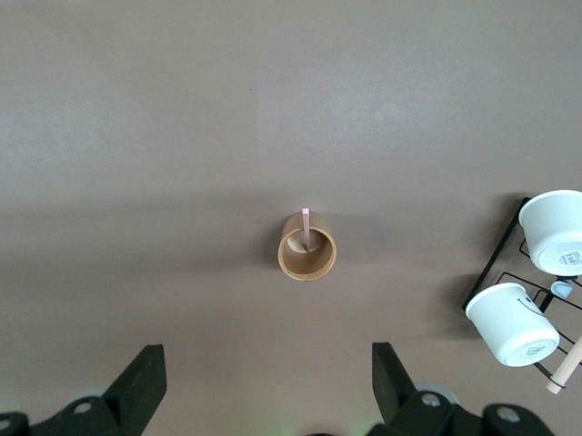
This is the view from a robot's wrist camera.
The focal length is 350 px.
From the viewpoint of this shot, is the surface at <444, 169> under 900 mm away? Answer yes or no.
Yes
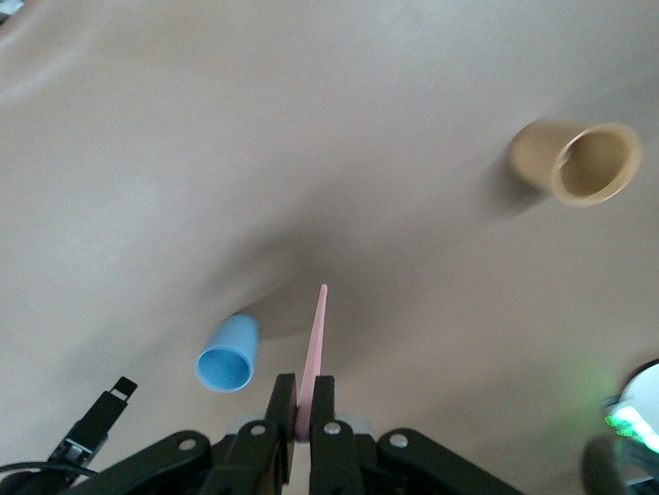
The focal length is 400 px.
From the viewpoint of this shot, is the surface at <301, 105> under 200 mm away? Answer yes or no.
No
